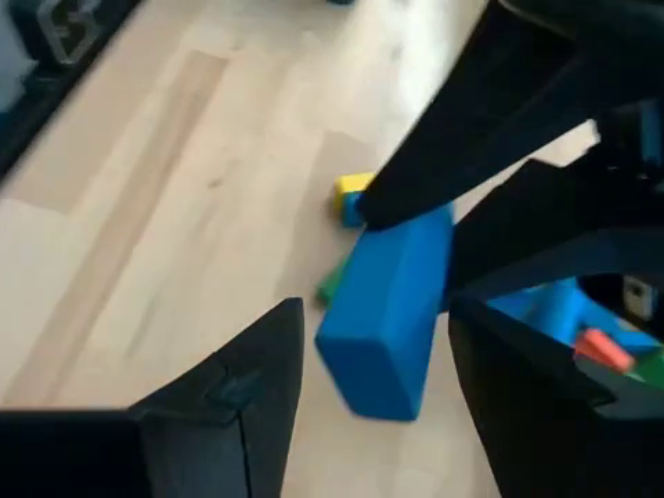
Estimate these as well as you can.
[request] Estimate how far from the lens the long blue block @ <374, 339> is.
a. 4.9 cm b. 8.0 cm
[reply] b. 8.0 cm
